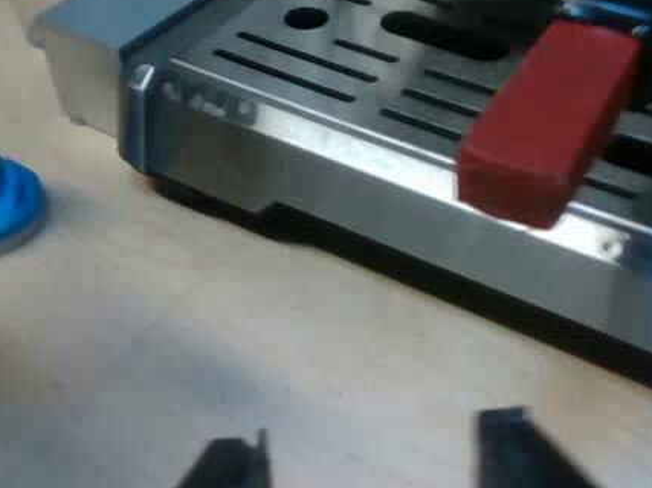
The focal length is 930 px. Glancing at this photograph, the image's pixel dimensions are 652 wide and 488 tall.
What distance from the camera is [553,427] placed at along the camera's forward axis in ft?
0.99

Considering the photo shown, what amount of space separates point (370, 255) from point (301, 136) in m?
0.06

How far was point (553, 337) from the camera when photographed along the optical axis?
332 mm

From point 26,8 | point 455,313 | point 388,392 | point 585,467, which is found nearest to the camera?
point 585,467

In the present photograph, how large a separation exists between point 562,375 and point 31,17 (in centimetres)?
32.9

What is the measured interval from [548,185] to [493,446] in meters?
0.07

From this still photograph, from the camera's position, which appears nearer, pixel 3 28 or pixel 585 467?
pixel 585 467

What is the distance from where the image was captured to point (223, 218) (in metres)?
0.39

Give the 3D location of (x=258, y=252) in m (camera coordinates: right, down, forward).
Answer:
(-0.027, 0.003, 0.374)

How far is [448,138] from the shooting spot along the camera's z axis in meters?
0.33

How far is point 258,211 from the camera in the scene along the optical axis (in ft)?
1.19

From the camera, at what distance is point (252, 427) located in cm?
31.0

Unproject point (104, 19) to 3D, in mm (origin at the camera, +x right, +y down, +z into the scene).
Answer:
(-95, -97, 413)

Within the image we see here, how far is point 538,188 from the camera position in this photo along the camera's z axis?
164 mm

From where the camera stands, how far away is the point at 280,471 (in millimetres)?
296

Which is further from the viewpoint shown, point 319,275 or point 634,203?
point 319,275

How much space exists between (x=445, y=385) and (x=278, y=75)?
0.14m

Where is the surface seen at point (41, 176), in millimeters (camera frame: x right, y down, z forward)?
(-124, -30, 417)

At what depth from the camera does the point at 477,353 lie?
32.8 cm

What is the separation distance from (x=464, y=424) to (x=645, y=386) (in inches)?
2.51

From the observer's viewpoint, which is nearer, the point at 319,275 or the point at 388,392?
the point at 388,392

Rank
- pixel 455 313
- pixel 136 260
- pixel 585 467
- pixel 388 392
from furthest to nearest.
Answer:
pixel 136 260 → pixel 455 313 → pixel 388 392 → pixel 585 467

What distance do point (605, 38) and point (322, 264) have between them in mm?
194
